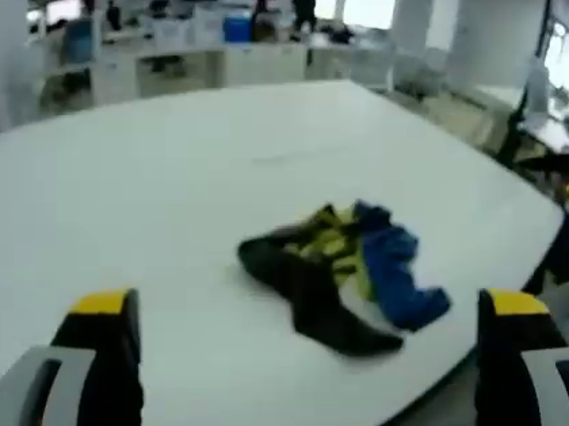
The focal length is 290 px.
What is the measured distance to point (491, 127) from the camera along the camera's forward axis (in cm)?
197.3

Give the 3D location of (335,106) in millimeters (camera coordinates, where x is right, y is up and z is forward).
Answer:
(190, 402, 1020)

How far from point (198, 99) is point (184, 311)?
850mm

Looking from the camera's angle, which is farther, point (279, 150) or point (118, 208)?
point (279, 150)

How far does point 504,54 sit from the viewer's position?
3042 mm

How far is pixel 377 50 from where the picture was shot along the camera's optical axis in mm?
2352

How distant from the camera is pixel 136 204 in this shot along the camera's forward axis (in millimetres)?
522

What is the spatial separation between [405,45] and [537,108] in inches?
144.60

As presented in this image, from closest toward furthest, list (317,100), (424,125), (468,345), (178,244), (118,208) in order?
(468,345) < (178,244) < (118,208) < (424,125) < (317,100)

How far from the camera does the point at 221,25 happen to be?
207.4cm

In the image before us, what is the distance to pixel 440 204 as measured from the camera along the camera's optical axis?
58.0 centimetres

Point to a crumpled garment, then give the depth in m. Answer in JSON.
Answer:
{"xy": [344, 267], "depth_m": 0.432}

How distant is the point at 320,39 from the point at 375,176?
267.0cm

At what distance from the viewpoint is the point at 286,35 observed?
94.16 inches

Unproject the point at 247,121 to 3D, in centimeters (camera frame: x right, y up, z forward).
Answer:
(-11.8, 28.1, 85.1)

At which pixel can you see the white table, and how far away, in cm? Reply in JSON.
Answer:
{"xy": [134, 192], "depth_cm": 54.8}

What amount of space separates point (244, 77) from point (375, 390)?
2508mm

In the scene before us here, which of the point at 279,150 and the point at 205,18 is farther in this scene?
the point at 205,18

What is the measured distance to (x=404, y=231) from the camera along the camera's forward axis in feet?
1.506
